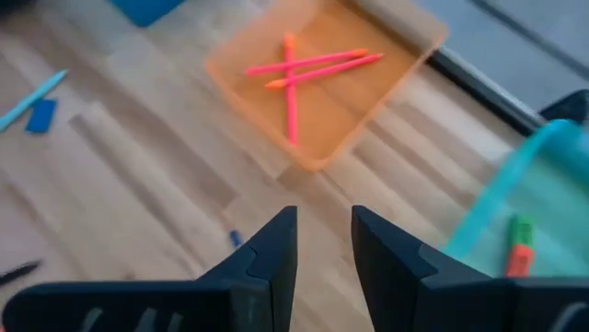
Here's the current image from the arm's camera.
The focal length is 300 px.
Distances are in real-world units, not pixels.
* **distance from the point at x=121, y=74 to the point at x=113, y=23:** 9.2 centimetres
* **the point at x=253, y=244 z-depth:** 7.3 centimetres
* **the point at x=51, y=256 z distance from camera:** 33.3 centimetres
* **extra camera distance the point at x=113, y=23 compared to the point at x=319, y=308:** 11.0 centimetres
* **camera distance the point at x=121, y=74 minus the point at x=225, y=248:** 6.8 centimetres
* **the point at x=313, y=59 depth estimate:** 42.4 centimetres
